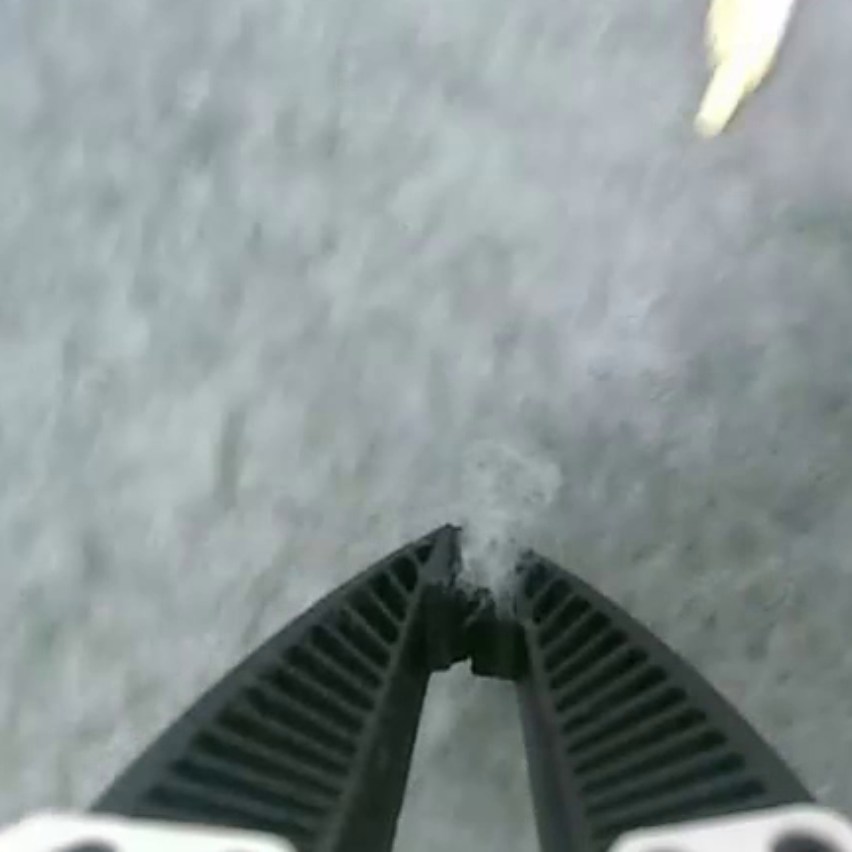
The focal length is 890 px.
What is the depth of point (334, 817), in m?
0.080
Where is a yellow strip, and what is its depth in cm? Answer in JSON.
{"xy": [750, 28], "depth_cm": 15.9}
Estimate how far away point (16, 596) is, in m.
0.131
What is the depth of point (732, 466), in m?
0.147
